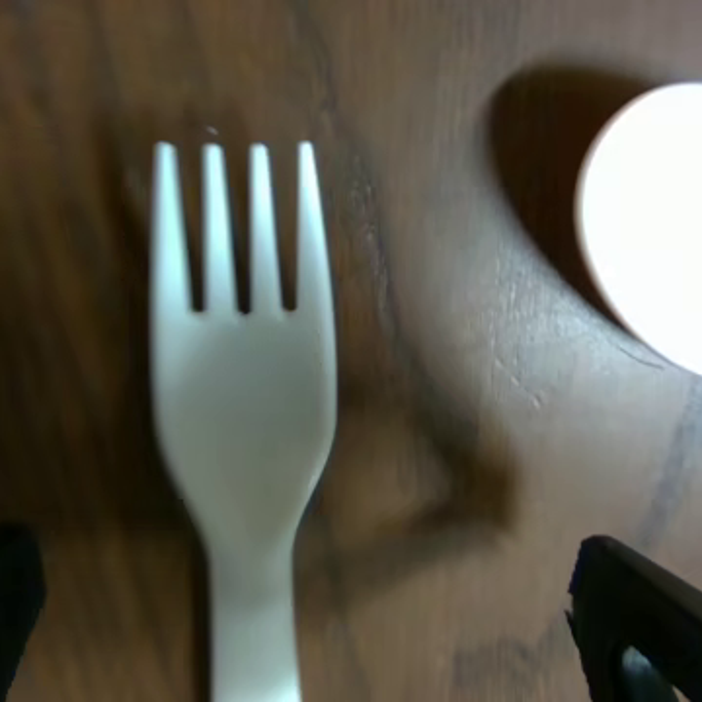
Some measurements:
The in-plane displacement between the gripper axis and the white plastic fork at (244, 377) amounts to 0.008 m left and 0.030 m up.
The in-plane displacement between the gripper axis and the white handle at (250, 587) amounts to 0.008 m left and 0.007 m down.
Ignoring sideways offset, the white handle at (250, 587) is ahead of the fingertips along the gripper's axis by 0.005 m.
